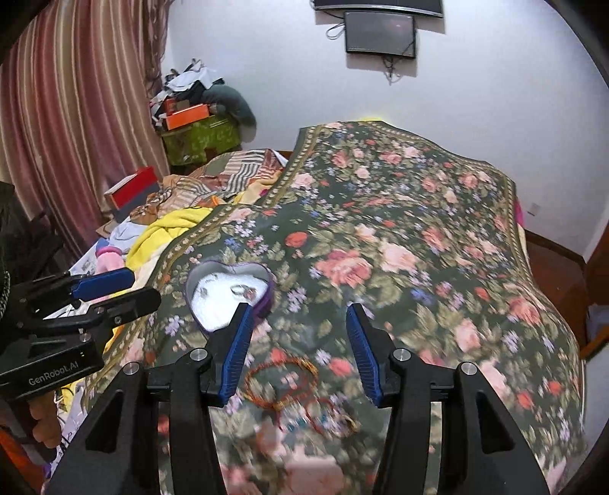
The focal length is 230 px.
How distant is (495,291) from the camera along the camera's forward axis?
9.24 inches

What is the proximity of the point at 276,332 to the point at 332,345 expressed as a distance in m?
0.059

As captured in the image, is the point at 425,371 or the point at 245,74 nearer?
the point at 425,371

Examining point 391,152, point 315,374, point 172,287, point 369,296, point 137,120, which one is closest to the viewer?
point 315,374

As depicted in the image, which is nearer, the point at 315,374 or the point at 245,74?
the point at 315,374

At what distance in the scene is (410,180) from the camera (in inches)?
21.42

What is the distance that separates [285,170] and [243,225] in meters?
0.317

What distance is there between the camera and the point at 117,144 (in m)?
1.180

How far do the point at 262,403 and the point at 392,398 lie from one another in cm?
16.0

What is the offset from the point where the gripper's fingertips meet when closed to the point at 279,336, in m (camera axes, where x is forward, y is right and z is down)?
(0.107, -0.019, 0.052)

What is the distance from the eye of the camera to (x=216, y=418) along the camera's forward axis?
16.4cm

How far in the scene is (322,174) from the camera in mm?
565

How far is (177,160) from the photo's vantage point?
4.839 ft

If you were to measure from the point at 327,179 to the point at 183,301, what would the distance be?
437 millimetres

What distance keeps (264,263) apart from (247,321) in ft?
0.658

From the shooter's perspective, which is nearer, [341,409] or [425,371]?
[425,371]

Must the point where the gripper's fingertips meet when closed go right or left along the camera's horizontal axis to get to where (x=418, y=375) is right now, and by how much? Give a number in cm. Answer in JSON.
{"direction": "right", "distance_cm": 3.9}

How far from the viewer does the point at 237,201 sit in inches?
23.88

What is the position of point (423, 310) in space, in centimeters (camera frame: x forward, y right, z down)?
(22.0, 13.5, 6.3)

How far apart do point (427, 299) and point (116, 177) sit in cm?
185.8

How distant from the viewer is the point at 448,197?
1.678 ft

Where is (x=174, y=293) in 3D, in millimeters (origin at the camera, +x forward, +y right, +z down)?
(276, -160, 54)

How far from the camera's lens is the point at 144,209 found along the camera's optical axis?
759 millimetres

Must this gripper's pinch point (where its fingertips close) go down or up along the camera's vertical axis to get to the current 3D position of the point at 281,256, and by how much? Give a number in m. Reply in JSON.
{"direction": "up", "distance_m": 0.031}

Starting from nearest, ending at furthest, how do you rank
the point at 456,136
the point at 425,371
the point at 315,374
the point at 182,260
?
1. the point at 425,371
2. the point at 315,374
3. the point at 182,260
4. the point at 456,136

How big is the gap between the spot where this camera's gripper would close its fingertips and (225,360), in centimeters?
6.0

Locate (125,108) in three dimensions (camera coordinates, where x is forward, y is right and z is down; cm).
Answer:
(109.9, -121.8, -101.7)
